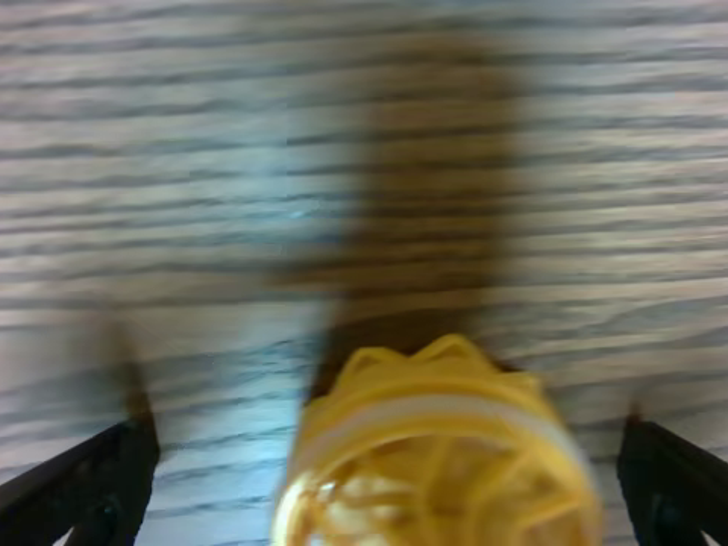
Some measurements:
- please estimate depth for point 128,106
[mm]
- about 78 mm
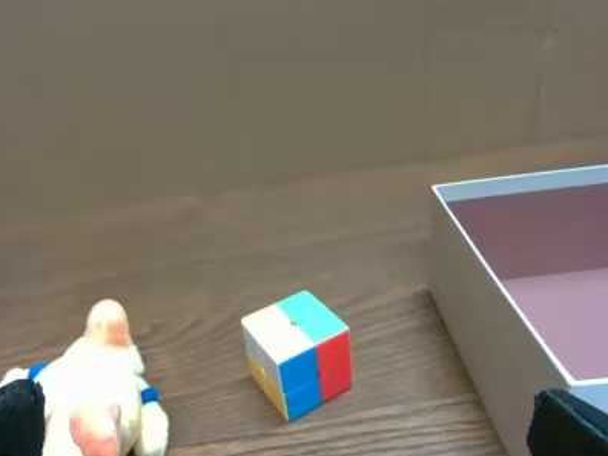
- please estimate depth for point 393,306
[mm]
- about 383 mm
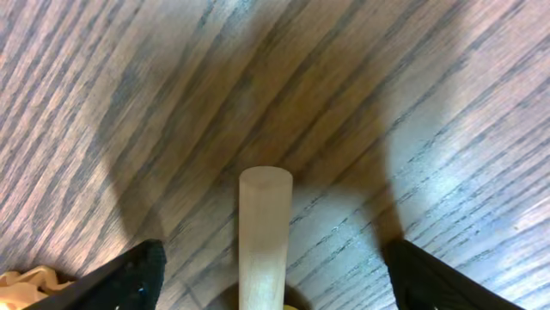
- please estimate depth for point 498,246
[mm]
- about 94 mm
